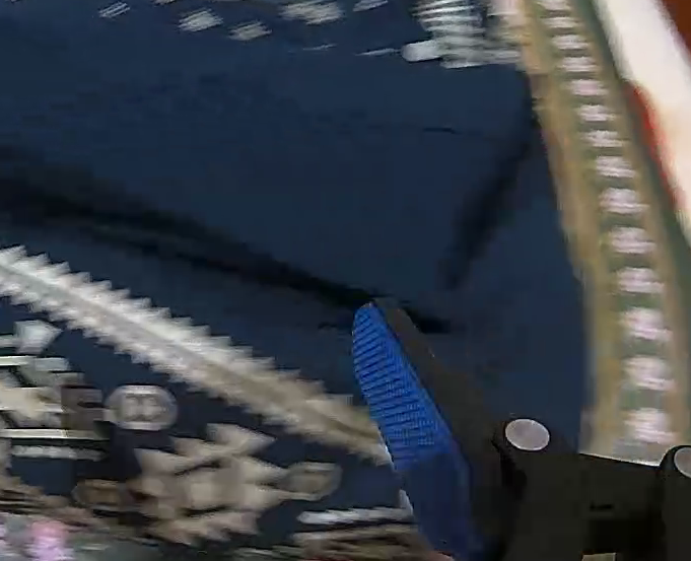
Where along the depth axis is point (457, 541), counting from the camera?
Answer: Estimated at 78 mm.
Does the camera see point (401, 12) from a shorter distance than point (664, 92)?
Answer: Yes
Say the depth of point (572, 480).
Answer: Point (572, 480) sits about 77 mm away.
